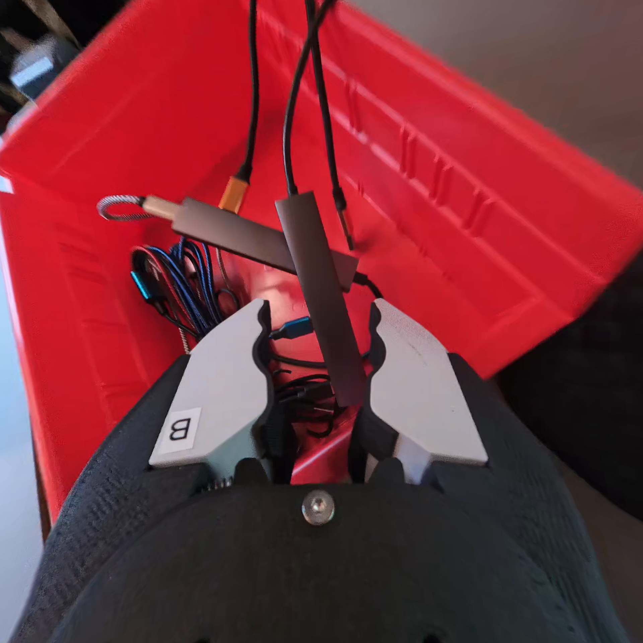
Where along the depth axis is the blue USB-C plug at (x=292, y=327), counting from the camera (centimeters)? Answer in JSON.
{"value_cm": 15.3}
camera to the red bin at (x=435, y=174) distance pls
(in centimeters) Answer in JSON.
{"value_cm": 12.2}
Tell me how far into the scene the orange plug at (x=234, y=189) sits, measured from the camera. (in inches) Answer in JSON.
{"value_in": 6.0}
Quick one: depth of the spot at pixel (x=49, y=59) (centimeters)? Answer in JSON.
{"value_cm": 29.0}
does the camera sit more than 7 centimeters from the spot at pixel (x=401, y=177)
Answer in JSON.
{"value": true}
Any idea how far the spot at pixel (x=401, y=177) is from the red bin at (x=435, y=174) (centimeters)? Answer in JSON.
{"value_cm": 3.1}
